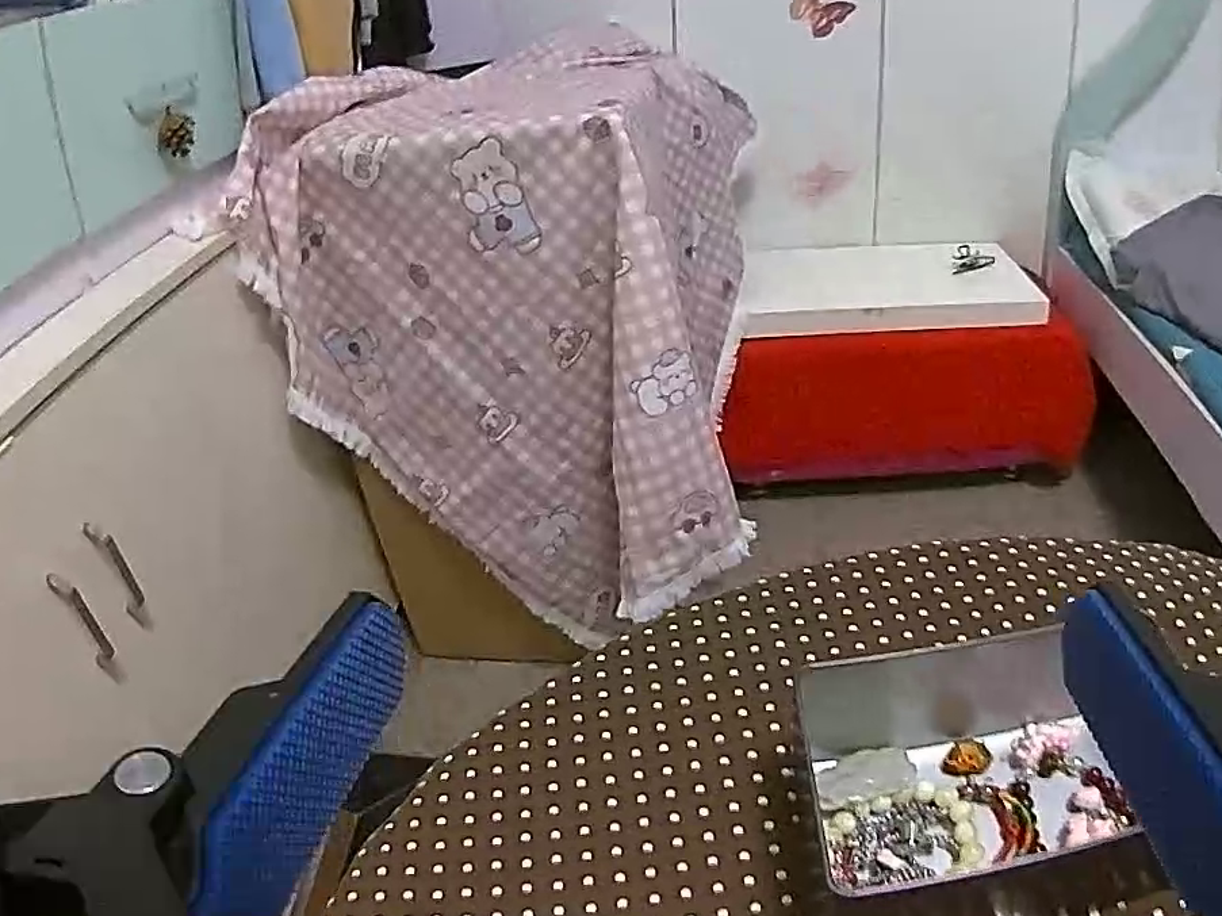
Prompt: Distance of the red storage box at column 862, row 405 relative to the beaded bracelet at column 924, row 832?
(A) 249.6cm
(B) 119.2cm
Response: (B) 119.2cm

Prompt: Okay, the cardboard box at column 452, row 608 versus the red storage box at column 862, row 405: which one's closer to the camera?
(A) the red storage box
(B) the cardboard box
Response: (B) the cardboard box

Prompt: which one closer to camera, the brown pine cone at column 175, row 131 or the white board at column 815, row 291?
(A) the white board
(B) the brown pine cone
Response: (B) the brown pine cone

